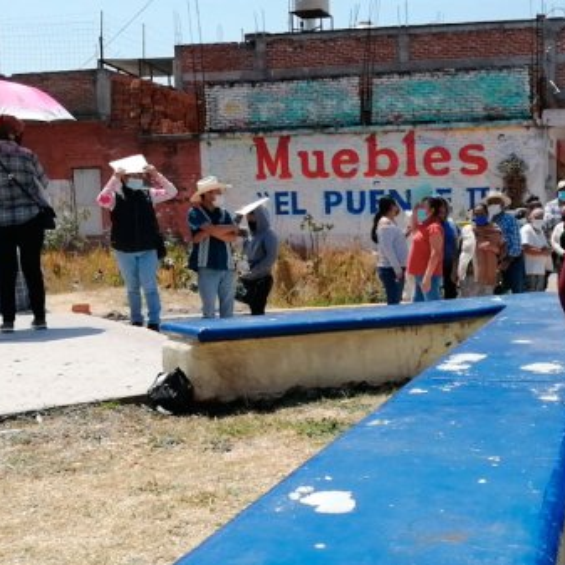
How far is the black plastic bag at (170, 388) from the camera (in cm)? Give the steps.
Edge pixels: (146, 393), (194, 393)
Real size ≈ 30.5 cm
Size in pixels = 194 − 146 = 48 px
Focal length ≈ 950 px
Depth = focal length × real size / size in pixels = 950 × 30.5 / 48 = 603.6 cm
